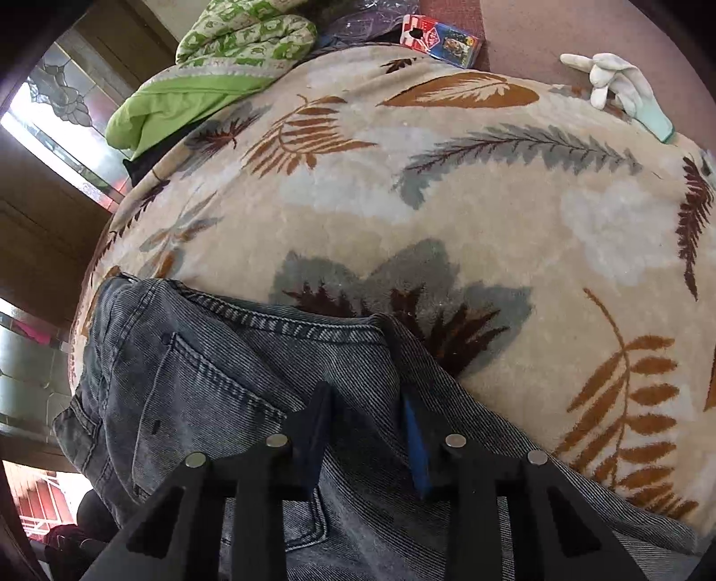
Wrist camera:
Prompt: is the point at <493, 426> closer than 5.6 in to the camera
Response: yes

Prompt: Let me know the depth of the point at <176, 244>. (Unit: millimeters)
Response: 231 mm

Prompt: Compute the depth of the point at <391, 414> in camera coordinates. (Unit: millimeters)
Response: 107 mm

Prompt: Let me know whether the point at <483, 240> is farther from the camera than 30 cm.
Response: no

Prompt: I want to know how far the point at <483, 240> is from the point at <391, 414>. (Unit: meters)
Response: 0.109 m

